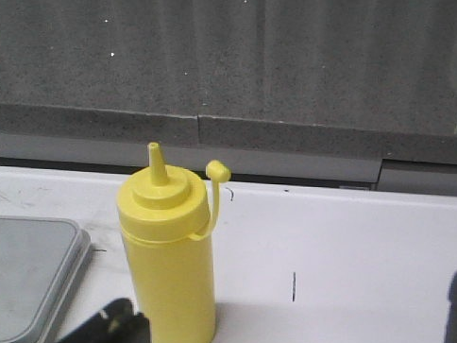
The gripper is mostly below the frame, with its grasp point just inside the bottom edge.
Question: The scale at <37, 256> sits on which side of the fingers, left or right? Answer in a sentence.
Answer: The side of the gripper that the scale at <37, 256> is on is the left.

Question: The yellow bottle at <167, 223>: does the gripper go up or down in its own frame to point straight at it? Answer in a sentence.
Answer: In the gripper's own frame, pointing straight at the yellow bottle at <167, 223> requires the gripper to move down.

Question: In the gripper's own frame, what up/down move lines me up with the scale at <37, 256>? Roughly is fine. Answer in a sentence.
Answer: For the arm to point straight at the scale at <37, 256>, its up/down shift in the gripper's own frame is 13 cm down.

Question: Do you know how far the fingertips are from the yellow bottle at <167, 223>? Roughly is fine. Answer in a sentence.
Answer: From the fingertips, the distance to the yellow bottle at <167, 223> comes to 20 cm.

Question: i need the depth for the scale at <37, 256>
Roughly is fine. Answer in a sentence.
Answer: The scale at <37, 256> is at a depth of 43 cm.

